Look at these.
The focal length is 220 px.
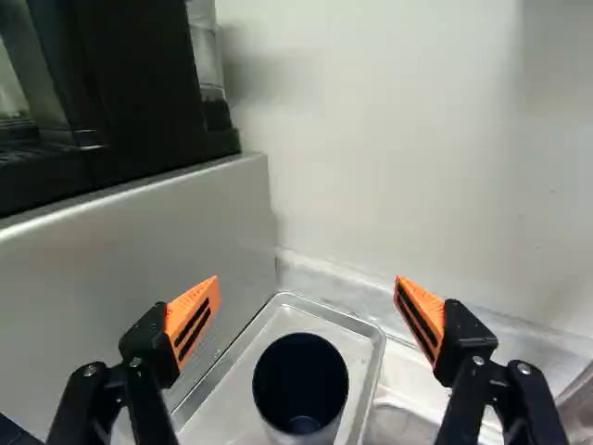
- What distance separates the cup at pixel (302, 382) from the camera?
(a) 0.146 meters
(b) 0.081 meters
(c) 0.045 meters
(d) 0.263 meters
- d
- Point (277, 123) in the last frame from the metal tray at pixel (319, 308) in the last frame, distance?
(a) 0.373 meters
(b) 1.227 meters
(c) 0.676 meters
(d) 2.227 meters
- a
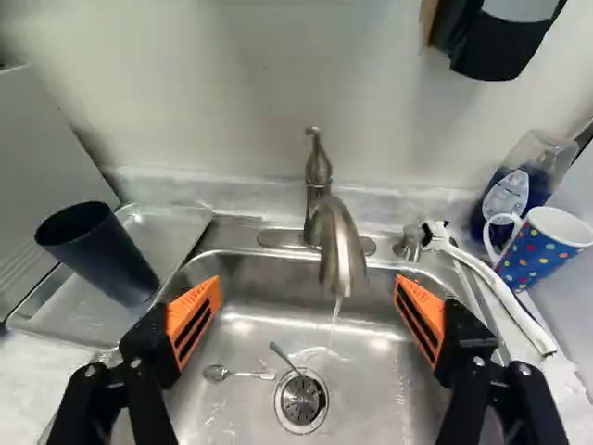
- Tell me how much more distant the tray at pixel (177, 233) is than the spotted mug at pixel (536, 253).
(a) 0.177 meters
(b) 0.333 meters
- a
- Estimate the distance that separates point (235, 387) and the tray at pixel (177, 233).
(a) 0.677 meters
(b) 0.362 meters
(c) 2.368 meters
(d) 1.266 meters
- b
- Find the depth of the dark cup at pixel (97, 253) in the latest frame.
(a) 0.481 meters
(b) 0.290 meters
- b
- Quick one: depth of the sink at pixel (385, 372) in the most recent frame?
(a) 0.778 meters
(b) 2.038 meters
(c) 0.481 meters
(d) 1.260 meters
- c
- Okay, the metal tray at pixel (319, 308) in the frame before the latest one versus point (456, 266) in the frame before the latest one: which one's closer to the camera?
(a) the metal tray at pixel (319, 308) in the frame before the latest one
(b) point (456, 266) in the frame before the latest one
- b
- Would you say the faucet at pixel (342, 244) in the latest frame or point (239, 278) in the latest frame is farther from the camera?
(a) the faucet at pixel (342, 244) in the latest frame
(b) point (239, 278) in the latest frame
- b
